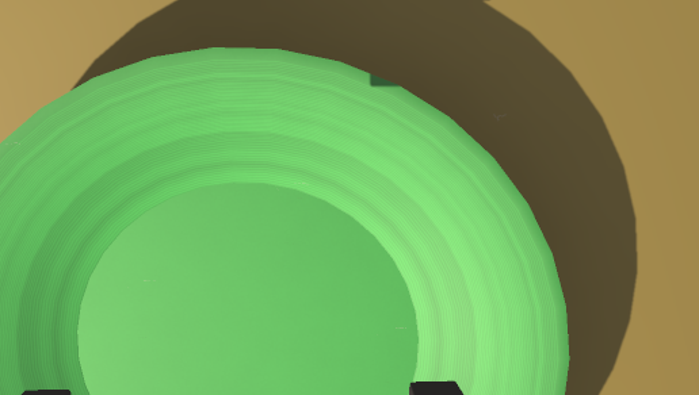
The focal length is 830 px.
Say the depth of the plate at <241, 310>. Tell me briefly.
The depth is 25.8 centimetres.
Tell me the distance from the viewpoint to the surface at <656, 114>. Tell me briefly.
About 25.4 centimetres.
In terms of depth, which comes first from the camera: the surface at <142, 76> or the surface at <69, 332>? Tell me briefly.
Looks like the surface at <142, 76>.
